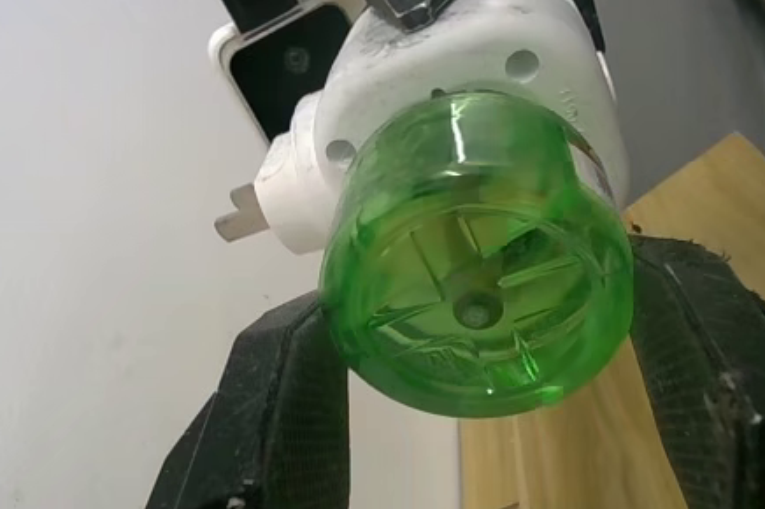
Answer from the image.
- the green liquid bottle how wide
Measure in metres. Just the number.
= 0.041
